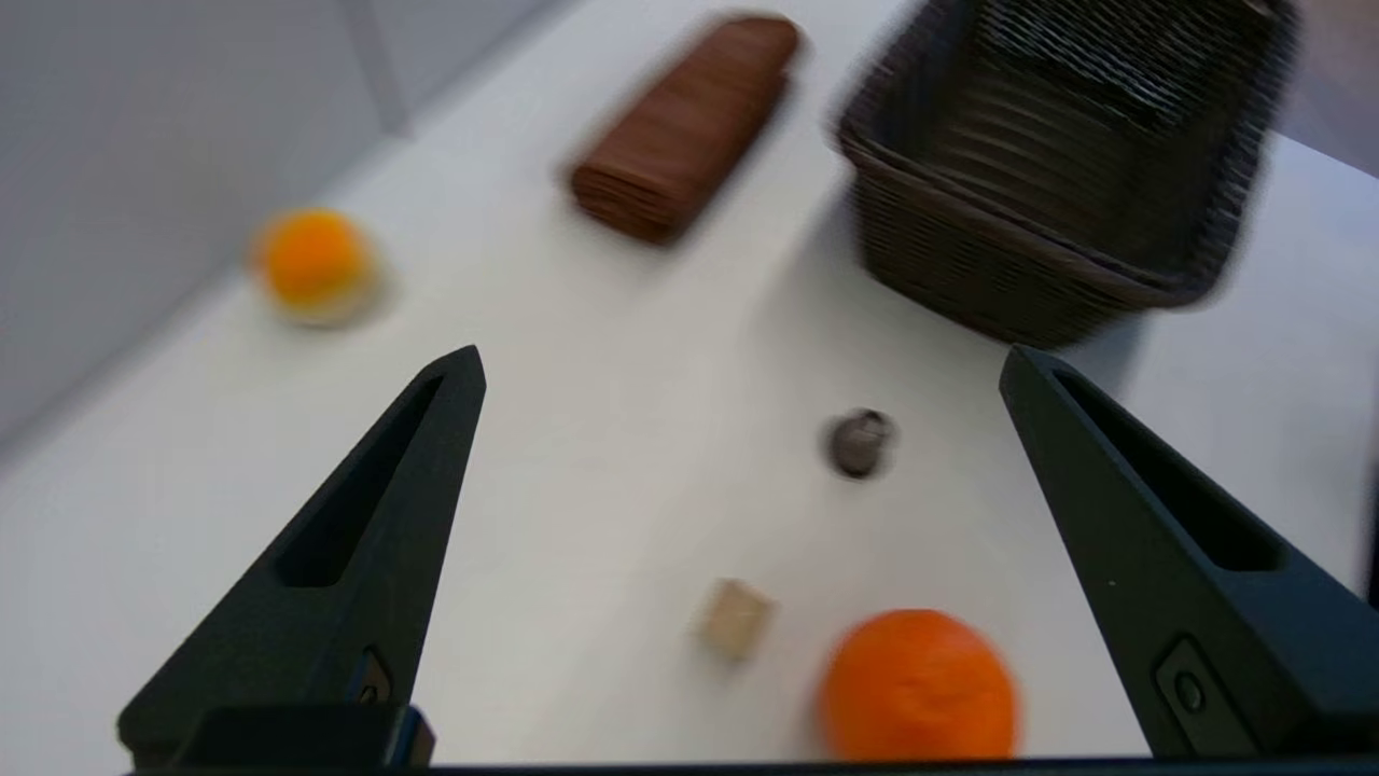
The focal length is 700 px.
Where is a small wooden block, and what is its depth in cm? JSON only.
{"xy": [739, 607], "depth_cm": 30.2}
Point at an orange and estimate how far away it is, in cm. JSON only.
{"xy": [917, 693], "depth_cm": 25.5}
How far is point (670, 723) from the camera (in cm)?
30.2
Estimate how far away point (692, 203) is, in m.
0.39
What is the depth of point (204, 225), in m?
0.35
